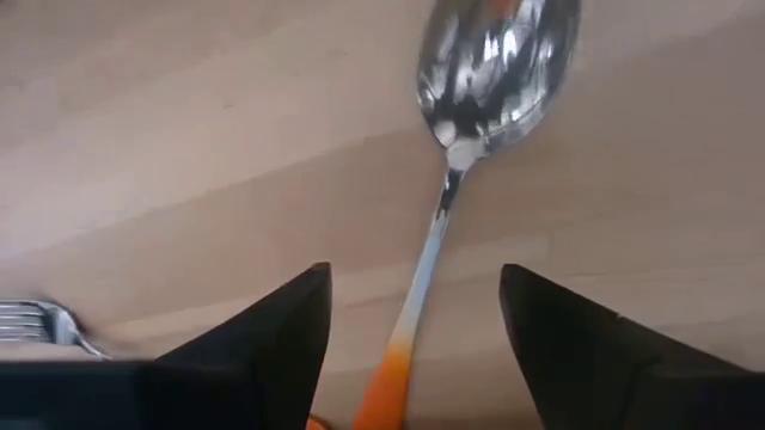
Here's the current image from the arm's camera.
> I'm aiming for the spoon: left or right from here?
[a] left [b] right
[b] right
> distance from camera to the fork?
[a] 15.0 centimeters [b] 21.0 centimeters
[b] 21.0 centimeters
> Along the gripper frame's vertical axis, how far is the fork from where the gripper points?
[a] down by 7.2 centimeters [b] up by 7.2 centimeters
[a] down by 7.2 centimeters
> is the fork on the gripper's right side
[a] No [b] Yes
[a] No
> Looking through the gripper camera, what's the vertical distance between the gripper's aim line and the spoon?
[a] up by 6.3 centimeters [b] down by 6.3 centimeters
[a] up by 6.3 centimeters
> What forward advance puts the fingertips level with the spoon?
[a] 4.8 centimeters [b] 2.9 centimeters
[b] 2.9 centimeters
